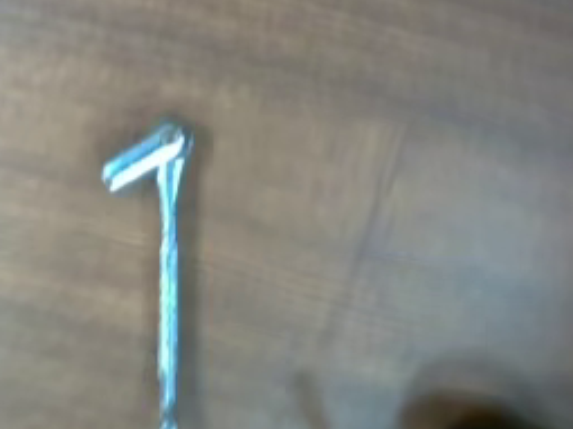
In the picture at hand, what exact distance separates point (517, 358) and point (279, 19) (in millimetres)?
166

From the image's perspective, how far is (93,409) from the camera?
29.0 centimetres

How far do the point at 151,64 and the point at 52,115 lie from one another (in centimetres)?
4.2

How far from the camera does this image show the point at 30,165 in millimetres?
269

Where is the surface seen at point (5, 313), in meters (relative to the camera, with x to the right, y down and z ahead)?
(-0.112, 0.040, 0.277)

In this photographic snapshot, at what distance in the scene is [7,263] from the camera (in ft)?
0.90

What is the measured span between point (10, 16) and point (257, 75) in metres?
0.10

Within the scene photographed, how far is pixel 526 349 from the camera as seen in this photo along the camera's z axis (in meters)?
0.32

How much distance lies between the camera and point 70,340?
0.28 meters

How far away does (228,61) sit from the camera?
0.908ft

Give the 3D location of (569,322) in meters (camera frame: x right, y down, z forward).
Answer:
(0.109, 0.043, 0.318)

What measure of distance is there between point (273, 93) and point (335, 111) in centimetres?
2.5

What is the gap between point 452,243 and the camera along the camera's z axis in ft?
1.00

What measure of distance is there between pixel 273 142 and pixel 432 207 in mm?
67

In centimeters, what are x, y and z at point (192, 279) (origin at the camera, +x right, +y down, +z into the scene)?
(-3.8, 2.6, 28.8)

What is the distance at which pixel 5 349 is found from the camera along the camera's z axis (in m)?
0.28

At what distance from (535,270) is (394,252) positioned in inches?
2.22

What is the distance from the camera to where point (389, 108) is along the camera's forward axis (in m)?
0.29
